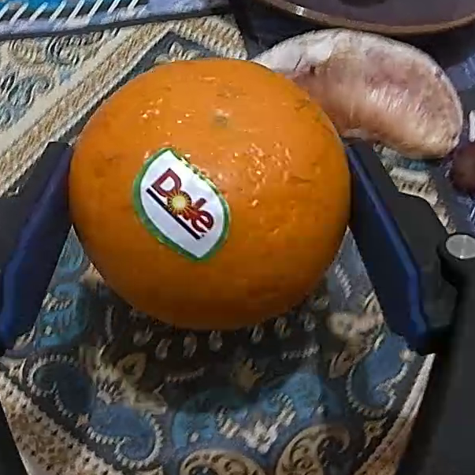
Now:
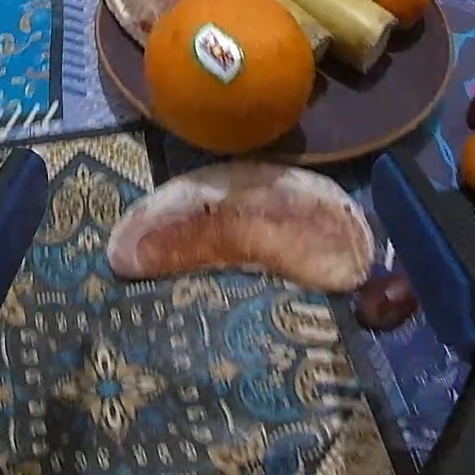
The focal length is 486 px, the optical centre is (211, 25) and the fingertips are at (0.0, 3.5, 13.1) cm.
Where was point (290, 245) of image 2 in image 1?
[389, 106]
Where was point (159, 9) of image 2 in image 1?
out of view
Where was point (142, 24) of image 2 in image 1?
out of view
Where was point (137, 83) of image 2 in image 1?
out of view
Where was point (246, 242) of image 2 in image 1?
[349, 103]
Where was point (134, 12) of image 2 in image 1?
out of view
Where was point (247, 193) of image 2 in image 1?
[349, 56]
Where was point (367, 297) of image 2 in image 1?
[463, 157]
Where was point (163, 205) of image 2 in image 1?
[268, 68]
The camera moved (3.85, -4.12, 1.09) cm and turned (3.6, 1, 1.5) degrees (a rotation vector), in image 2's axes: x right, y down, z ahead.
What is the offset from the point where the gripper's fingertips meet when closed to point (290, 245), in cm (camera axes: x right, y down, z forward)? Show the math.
In image 1: (389, 106)
Lens distortion: too large to triangulate
Depth ≈ 16.8 cm
Right of the camera ≈ 3.0 cm
Down from the camera ≈ 8.3 cm
Offset = (right, down, depth) - fingertips = (3.0, 8.3, 16.8) - (0.0, 3.5, 13.1) = (3.0, 4.8, 3.7) cm
Between the fingers? no
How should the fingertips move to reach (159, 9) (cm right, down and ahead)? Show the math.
In image 1: out of view, so can't triangulate
Depth ≈ 23.9 cm
Right of the camera = (x - centre x) * depth / focal length = (159 - 211) * 23.9 / 486 = -2.6 cm
Down from the camera = (y - centre y) * depth / focal length = (9 - 25) * 23.9 / 486 = -0.8 cm
Offset = (right, down, depth) - fingertips = (-2.6, -0.8, 23.9) - (0.0, 3.5, 13.1) = (-2.6, -4.3, 10.8) cm
Between the fingers? no
